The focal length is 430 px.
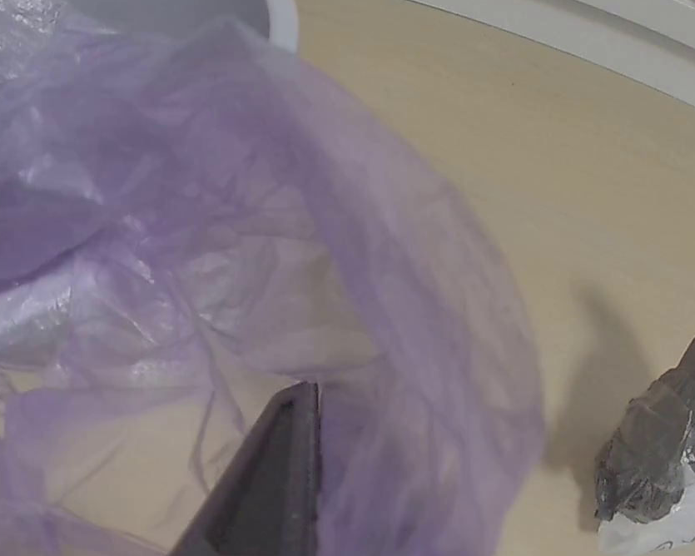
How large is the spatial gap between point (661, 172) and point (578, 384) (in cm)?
26.8

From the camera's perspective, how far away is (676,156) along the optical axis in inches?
16.65

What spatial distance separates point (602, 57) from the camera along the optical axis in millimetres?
463

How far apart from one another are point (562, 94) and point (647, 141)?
0.379 feet

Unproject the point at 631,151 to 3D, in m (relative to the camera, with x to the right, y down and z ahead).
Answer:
(0.320, -0.124, 0.422)

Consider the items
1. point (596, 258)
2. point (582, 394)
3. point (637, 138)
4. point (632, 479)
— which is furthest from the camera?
point (637, 138)

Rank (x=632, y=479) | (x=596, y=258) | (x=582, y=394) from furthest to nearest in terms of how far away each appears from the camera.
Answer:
(x=596, y=258), (x=582, y=394), (x=632, y=479)

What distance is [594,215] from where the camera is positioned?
0.386 meters

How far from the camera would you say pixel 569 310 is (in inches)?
13.71

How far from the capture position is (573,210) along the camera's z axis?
1.271ft

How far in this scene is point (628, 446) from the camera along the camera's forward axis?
234 millimetres

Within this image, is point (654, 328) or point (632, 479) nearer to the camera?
point (632, 479)

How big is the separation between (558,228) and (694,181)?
208 millimetres

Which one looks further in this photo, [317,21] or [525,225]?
[317,21]

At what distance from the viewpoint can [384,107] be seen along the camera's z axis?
1.417 ft

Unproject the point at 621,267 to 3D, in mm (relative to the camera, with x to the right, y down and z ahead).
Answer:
(250, 1, 365)

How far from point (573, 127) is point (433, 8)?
258mm

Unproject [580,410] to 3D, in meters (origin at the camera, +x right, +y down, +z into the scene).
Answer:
(0.177, 0.107, 0.316)

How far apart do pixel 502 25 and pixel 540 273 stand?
0.352 meters

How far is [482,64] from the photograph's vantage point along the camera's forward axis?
46.8cm

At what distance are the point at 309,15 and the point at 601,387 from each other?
530 mm

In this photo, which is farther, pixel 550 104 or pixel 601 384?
pixel 550 104

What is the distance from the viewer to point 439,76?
45.6cm
